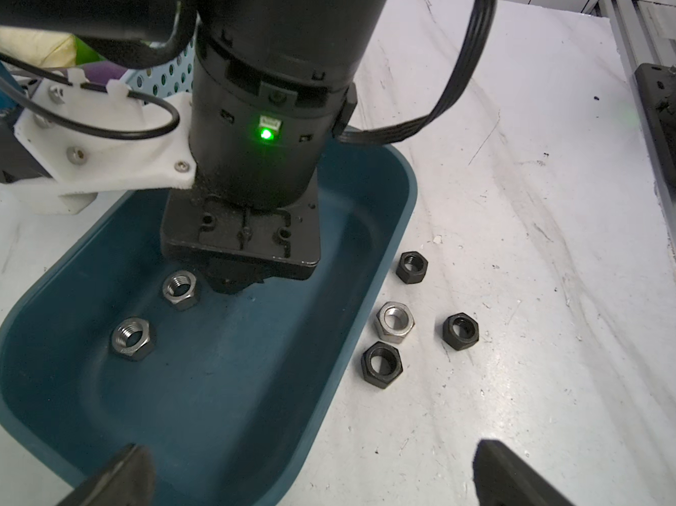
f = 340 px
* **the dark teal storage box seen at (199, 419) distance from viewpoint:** 8.0 in
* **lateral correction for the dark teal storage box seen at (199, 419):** left: 2.3 in
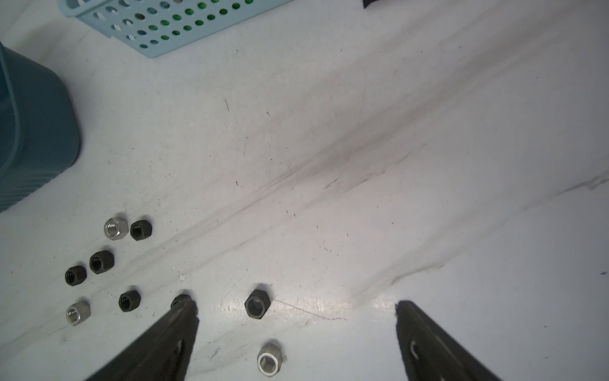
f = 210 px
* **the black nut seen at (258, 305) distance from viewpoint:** 9.2 in
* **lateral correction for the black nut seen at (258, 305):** left: 1.7 in
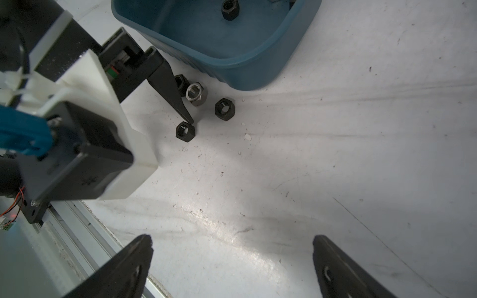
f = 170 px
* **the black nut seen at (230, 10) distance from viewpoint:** 8.5 in
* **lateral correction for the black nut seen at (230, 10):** left: 0.2 in
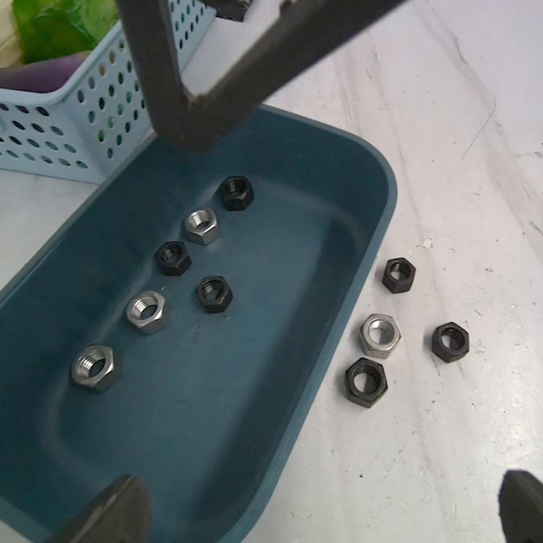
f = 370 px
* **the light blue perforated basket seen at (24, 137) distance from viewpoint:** 10.4 in
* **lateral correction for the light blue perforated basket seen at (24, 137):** left: 8.0 in
